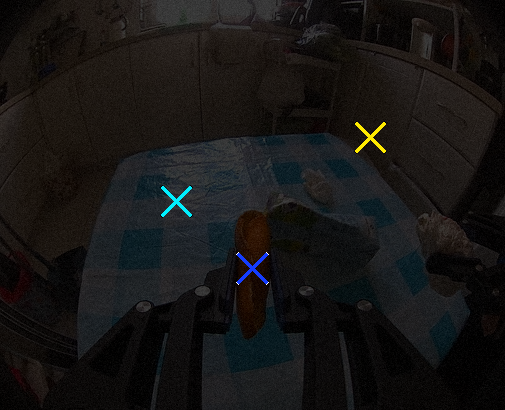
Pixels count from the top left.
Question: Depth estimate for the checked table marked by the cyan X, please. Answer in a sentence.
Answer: The checked table marked by the cyan X appears at a camera distance of 25.5 centimeters.

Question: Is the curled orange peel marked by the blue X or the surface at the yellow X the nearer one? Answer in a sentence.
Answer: Comparing how far the curled orange peel marked by the blue X and the surface at the yellow X are from the camera, the nearer is the curled orange peel marked by the blue X.

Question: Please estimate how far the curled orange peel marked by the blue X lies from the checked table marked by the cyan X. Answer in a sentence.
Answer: The distance of the curled orange peel marked by the blue X from the checked table marked by the cyan X is about 18.6 centimeters.

